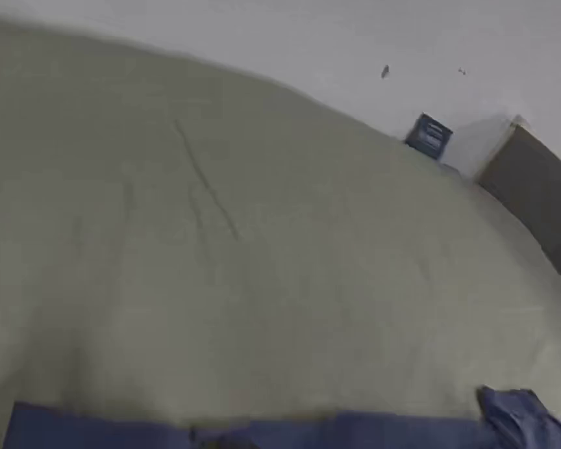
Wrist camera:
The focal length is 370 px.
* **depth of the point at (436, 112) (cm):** 127.0
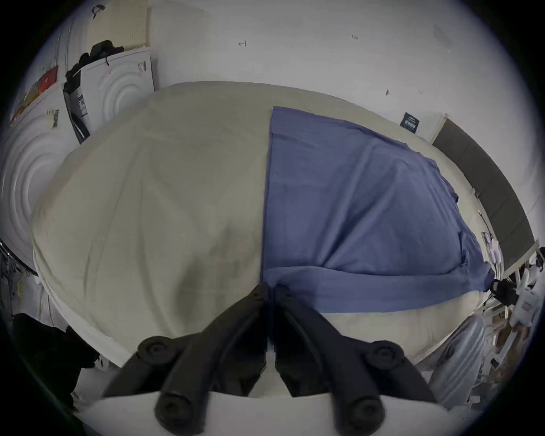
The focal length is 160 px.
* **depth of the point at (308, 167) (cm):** 22.7
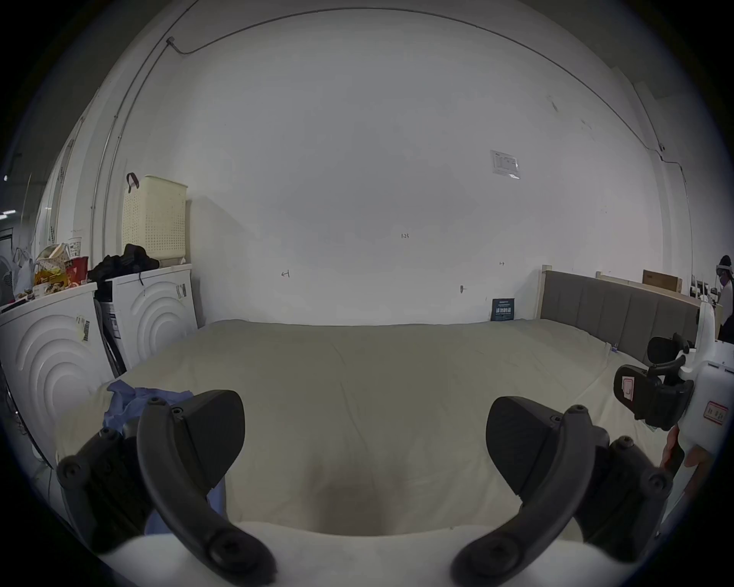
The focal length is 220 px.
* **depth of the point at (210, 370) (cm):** 56.7
